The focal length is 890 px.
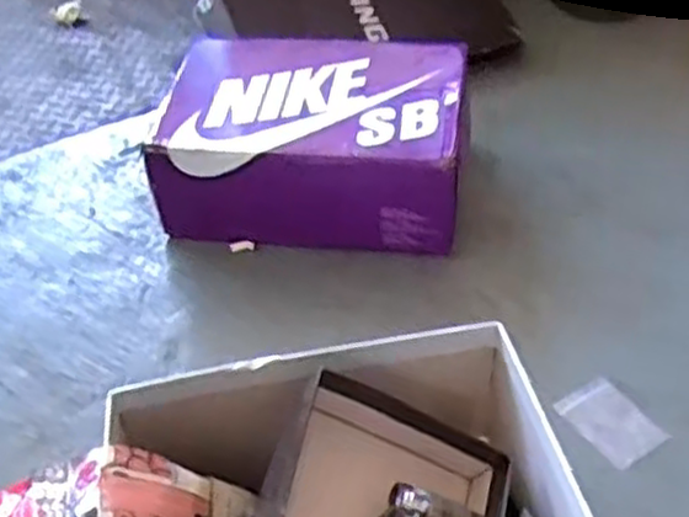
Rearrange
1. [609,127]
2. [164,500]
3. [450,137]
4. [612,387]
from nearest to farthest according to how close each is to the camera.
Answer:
[164,500] → [612,387] → [450,137] → [609,127]

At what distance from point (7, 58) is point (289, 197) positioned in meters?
0.57

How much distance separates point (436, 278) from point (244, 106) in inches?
10.53

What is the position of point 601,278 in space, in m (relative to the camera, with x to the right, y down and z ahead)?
(0.258, 0.020, 0.899)

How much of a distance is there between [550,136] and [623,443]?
0.45 m

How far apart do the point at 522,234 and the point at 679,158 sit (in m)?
0.25

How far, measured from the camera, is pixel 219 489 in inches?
24.37

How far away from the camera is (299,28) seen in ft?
3.70

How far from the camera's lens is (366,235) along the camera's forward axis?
91.7 cm

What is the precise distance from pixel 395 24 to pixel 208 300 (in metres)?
0.51

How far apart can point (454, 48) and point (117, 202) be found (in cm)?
41.8

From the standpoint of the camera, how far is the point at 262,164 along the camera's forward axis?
2.904 ft

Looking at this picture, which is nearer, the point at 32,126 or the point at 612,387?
the point at 612,387

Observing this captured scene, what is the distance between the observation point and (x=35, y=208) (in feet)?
3.29

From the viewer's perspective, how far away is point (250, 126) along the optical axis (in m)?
0.91

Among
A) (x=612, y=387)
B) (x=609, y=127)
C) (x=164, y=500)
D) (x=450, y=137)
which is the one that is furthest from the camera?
(x=609, y=127)

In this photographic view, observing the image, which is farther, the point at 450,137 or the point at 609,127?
the point at 609,127

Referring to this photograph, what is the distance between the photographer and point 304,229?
0.93 meters

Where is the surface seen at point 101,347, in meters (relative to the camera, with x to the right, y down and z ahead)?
(-0.231, 0.085, 0.847)

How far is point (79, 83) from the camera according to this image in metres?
1.19

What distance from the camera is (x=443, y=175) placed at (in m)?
0.86

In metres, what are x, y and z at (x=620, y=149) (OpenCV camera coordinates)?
(0.329, -0.130, 1.065)

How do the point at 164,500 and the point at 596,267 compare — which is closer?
the point at 164,500
